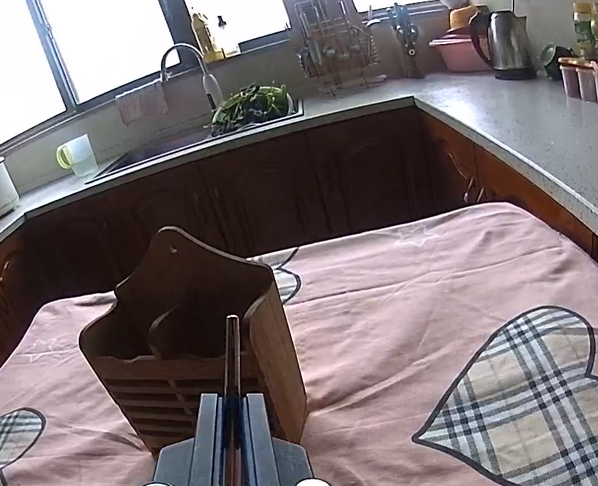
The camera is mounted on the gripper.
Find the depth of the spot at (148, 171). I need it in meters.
1.4 m

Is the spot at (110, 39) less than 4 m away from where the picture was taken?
Yes

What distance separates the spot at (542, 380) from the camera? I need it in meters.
0.3 m

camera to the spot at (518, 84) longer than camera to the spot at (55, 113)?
No

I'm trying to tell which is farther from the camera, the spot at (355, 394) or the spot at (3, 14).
The spot at (3, 14)

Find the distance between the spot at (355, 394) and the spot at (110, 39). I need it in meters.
2.1 m

